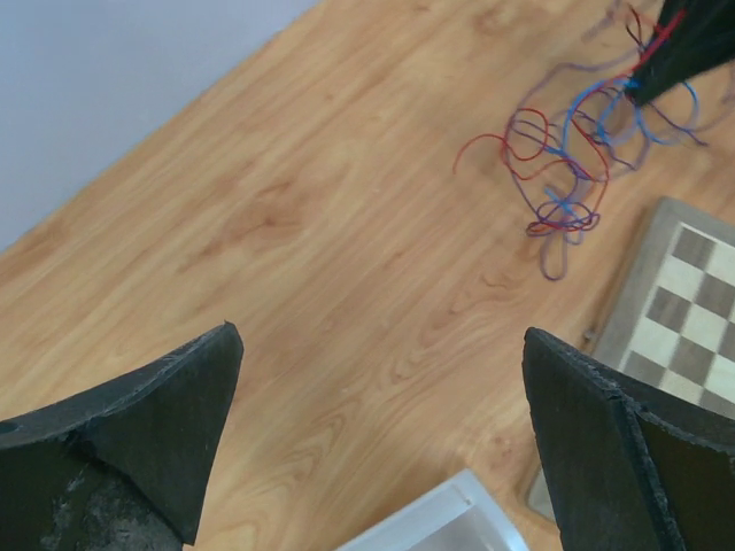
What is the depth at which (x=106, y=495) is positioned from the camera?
7.8cm

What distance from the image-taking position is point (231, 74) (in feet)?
1.660

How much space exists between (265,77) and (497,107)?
0.234m

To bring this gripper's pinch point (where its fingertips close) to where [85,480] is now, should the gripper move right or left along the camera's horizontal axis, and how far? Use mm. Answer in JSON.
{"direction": "left", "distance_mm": 45}

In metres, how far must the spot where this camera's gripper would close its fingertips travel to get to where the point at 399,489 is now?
0.269

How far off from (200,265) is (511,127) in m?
0.319

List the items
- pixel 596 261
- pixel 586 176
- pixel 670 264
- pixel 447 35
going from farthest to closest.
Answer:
pixel 447 35 > pixel 586 176 > pixel 596 261 > pixel 670 264

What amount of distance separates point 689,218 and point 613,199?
0.211 ft

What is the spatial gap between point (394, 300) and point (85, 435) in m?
0.357

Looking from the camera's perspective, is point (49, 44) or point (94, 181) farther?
point (94, 181)

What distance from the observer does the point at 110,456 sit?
8.0 cm

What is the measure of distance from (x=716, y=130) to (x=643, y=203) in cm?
11.8

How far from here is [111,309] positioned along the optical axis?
1.407 feet

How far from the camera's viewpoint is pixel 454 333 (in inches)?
16.30

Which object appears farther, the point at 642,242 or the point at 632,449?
the point at 642,242

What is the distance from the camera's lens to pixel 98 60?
1.300ft

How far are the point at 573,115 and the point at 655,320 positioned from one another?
21.7 cm

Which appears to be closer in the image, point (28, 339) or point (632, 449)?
point (632, 449)

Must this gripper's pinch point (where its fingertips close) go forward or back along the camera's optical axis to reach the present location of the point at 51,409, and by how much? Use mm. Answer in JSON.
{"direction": "back", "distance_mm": 63}

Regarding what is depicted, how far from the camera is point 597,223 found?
0.443 m

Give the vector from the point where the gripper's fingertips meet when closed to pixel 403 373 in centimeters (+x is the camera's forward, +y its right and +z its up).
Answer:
(25.5, 2.6, -6.1)

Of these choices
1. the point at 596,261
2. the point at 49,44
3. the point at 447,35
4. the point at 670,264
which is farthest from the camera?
the point at 447,35

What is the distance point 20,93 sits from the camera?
0.370m

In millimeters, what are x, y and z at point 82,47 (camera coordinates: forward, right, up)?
(381, -216, 172)

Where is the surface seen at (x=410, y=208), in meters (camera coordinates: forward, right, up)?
(0.453, 0.040, 0.061)

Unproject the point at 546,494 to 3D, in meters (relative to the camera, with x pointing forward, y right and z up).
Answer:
(0.349, 0.128, -0.157)

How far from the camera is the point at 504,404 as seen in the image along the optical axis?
1.292ft
